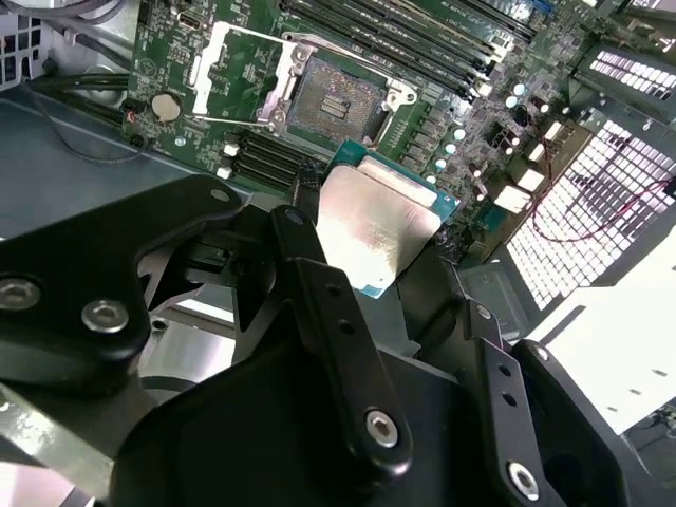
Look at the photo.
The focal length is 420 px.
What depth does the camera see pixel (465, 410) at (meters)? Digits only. 0.083
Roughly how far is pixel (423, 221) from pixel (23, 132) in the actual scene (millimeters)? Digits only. 290
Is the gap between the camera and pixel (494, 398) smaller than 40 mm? nope
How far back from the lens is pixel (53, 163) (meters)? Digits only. 0.271
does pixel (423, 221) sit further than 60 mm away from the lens yep
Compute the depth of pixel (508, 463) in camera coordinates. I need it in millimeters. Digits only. 69
